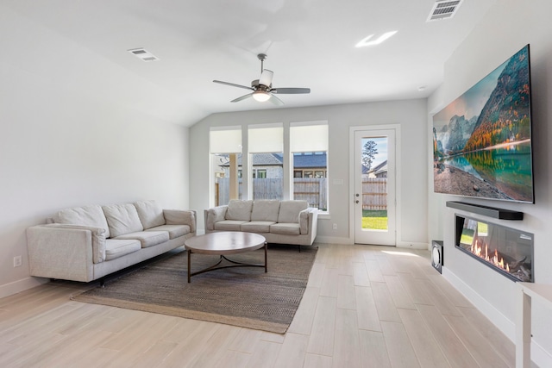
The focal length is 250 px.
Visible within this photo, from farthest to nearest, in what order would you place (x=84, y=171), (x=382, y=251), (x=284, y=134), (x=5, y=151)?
(x=284, y=134)
(x=382, y=251)
(x=84, y=171)
(x=5, y=151)

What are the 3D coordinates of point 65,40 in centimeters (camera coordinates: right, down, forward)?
(-239, -163, 286)

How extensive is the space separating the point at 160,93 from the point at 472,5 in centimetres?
446

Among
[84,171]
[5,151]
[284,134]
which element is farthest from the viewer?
[284,134]

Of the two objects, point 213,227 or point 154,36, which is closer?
point 154,36

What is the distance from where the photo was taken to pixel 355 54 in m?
3.25

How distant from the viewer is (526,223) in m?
1.91

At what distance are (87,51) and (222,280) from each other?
3308 millimetres

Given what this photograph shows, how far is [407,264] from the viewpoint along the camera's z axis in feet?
12.9

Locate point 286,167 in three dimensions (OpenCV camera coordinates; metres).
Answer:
(0.23, -0.36, 5.50)

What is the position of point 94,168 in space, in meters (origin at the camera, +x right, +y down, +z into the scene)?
(-2.79, -0.24, 3.88)

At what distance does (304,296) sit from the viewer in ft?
9.28

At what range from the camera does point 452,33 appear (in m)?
2.76

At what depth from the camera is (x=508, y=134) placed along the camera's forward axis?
190 centimetres

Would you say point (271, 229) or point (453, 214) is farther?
point (271, 229)

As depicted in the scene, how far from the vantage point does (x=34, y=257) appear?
2988 mm

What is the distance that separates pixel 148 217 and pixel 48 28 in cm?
288

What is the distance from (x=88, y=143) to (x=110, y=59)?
1.28 m

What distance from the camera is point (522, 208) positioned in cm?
195

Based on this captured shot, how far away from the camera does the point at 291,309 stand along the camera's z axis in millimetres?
2508

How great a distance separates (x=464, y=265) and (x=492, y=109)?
1.76 meters

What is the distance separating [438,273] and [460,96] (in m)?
2.35

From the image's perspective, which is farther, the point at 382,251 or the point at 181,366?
the point at 382,251
